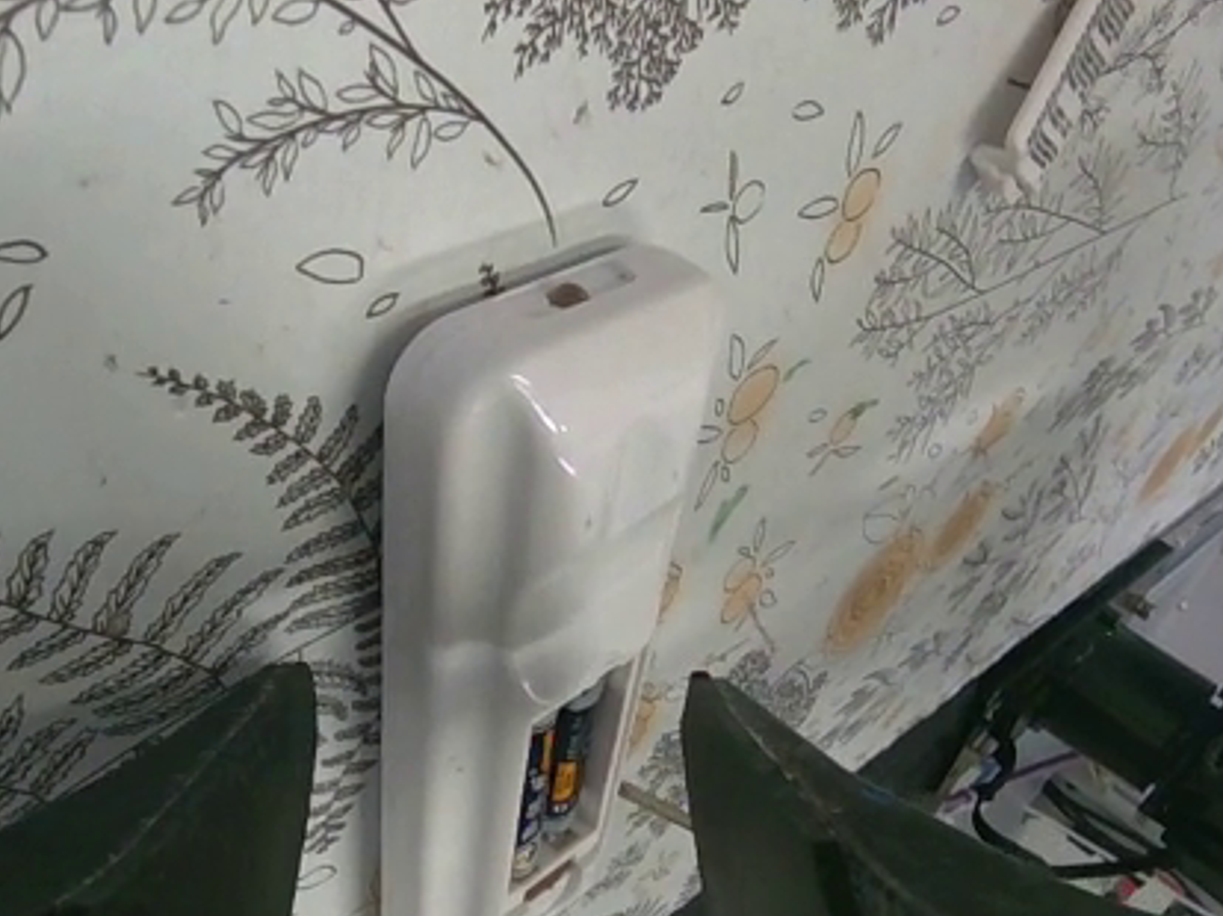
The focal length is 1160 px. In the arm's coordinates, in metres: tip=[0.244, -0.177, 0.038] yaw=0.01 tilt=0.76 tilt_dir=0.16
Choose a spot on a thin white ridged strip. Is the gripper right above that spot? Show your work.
Thin white ridged strip: pixel (1079, 25)
Spot straight below the gripper: (481, 683)
Error right in the image ≈ 0.143 m
Error up in the image ≈ 0.047 m
Image right, in the arm's axes = (cos(yaw), sin(yaw)) = (cos(0.01), sin(0.01)) = (1.000, 0.010)
Image up, in the arm's axes = (-sin(yaw), cos(yaw)) = (-0.010, 1.000)
Move = error right × image right + error up × image up = 0.143 × (1.000, 0.010) + 0.047 × (-0.010, 1.000) = (0.143, 0.048) m
Target = tip + move = (0.244, -0.177) + (0.143, 0.048) = (0.387, -0.129) m
Length of the move = √(0.143² + 0.048²) = 0.151 m
Lined up (within 0.02 m)? 0.151 ≥ 0.02, so no
